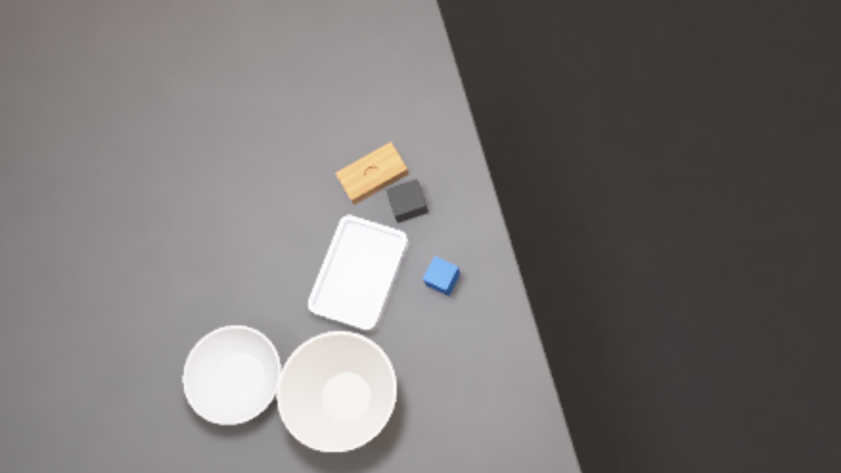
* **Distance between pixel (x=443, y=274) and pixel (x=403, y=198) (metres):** 0.111
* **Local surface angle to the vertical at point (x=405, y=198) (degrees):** 90
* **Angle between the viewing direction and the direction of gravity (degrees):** 19
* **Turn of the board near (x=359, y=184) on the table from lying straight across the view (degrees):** 29
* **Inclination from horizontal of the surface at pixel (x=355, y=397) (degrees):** 0
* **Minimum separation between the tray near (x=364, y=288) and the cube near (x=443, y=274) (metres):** 0.038
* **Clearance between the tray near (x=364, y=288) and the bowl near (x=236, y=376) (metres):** 0.060
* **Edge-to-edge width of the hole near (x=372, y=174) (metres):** 0.021
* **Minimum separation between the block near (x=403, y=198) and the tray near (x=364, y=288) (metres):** 0.013
